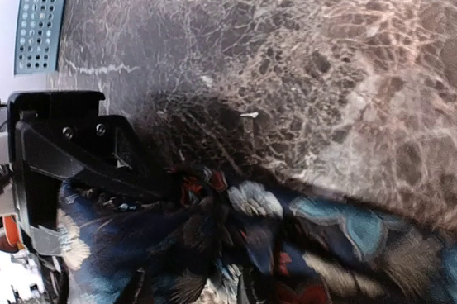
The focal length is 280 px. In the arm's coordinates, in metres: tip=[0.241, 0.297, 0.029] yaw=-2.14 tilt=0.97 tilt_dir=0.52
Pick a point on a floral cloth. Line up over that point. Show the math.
Floral cloth: at (348, 269)
Spot straight below the gripper: (242, 262)
Gap right in the picture ≈ 0.045 m
Gap up in the picture ≈ 0.012 m (measured parallel to the ground, though from here the point appears below the landing spot)
Picture right, in the arm's axes = (cos(yaw), sin(yaw)) = (cos(-2.14), sin(-2.14)) = (-0.539, -0.842)
Picture up, in the arm's axes = (-sin(yaw), cos(yaw)) = (0.842, -0.539)
Move = gap right × picture right + gap up × picture up = 0.045 × (-0.539, -0.842) + 0.012 × (0.842, -0.539) = (-0.014, -0.044) m
New position = tip + move = (0.241, 0.297) + (-0.014, -0.044) = (0.227, 0.253) m
Length of the move = √((-0.014)² + (-0.044)²) = 0.046 m
Lined up already (within 0.02 m)? 0.046 ≥ 0.02, so no
